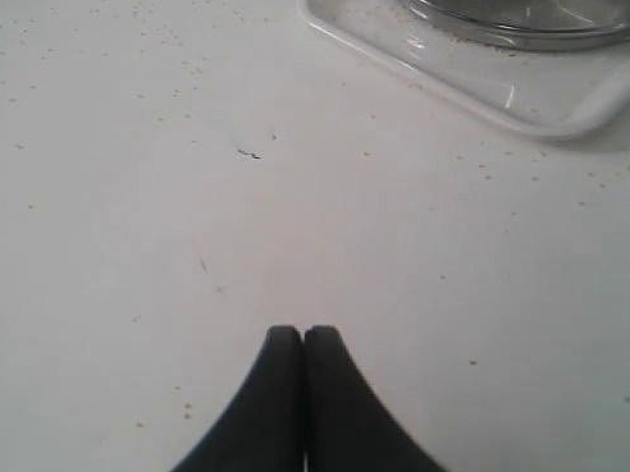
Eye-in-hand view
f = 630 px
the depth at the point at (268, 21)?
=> 38.4 centimetres
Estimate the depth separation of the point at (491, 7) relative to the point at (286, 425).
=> 24.0 centimetres
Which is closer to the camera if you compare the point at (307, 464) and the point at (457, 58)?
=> the point at (307, 464)
